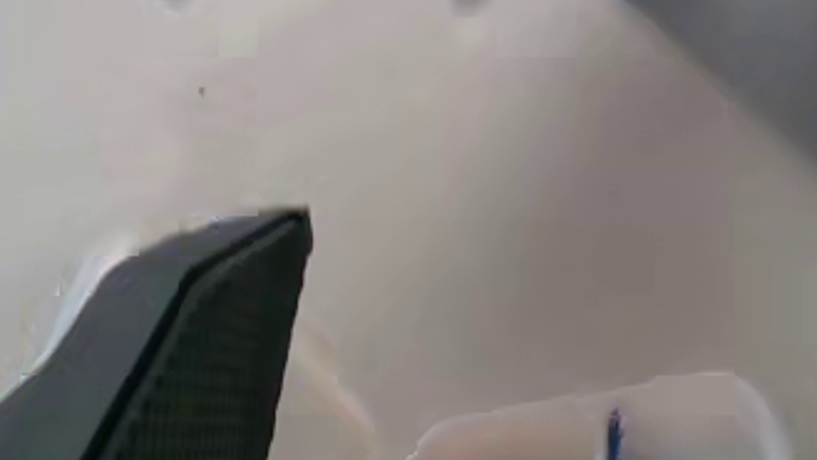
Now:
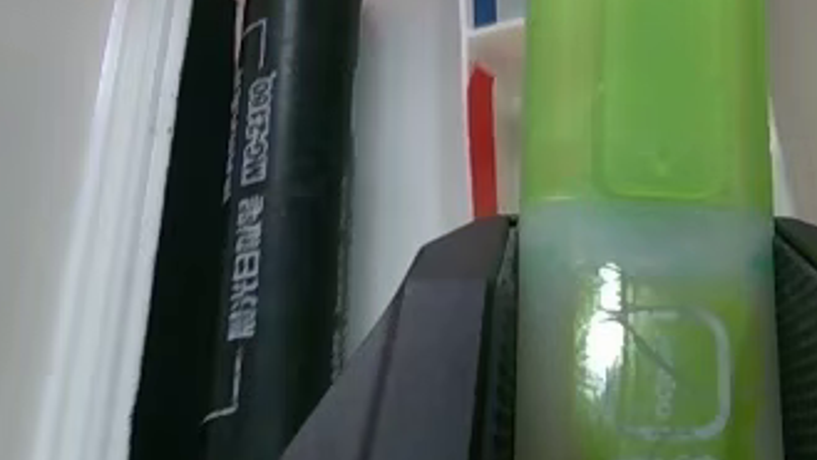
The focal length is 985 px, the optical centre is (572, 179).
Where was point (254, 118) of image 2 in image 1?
out of view
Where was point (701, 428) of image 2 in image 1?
out of view
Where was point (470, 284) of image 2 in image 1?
out of view
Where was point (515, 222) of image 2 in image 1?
out of view
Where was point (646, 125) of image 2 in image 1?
out of view
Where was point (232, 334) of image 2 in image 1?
out of view
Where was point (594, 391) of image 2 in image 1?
out of view
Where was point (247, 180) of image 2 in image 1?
out of view
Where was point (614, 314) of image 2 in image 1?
out of view
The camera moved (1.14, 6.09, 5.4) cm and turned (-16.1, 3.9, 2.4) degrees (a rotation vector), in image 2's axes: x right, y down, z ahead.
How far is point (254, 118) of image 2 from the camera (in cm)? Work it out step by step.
Match in image 1: out of view, so can't triangulate
Estimated depth ≈ 14.3 cm
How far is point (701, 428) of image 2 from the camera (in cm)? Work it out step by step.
Match in image 1: out of view, so can't triangulate
Estimated depth ≈ 8.0 cm
